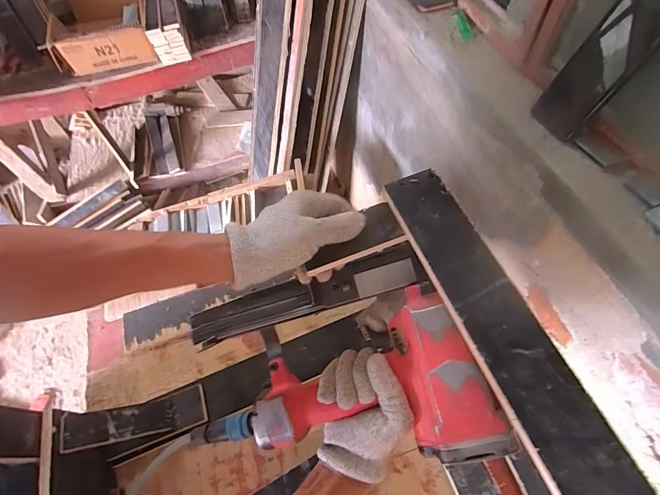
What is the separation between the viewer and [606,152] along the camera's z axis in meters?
0.452

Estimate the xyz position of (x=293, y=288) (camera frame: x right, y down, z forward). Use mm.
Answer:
(-41, 48, 422)

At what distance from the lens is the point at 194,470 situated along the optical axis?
2.049ft

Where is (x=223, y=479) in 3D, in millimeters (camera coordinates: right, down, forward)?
(-175, 384, 615)

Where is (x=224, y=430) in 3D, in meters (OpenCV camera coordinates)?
(-0.118, 0.207, 0.420)

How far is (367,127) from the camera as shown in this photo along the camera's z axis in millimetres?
1065

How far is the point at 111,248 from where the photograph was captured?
0.305 meters

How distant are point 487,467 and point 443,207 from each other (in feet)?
1.533

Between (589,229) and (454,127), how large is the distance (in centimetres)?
31.4

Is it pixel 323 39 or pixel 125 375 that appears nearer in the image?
pixel 125 375

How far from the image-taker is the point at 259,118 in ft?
3.755

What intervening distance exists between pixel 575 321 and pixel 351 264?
371mm

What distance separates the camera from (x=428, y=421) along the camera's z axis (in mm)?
341

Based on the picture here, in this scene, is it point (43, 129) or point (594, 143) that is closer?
point (594, 143)

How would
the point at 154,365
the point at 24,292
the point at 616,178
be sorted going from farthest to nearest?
1. the point at 154,365
2. the point at 616,178
3. the point at 24,292

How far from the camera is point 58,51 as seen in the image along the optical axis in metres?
1.190

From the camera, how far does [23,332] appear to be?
1462 millimetres

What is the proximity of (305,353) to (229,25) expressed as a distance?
4.309 ft

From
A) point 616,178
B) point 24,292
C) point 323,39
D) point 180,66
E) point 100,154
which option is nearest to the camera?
point 24,292

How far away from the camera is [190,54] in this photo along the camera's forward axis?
1.260m

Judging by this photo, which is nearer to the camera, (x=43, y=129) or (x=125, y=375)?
(x=125, y=375)

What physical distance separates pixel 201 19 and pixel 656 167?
4.701 ft

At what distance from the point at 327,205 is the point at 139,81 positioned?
1267 mm
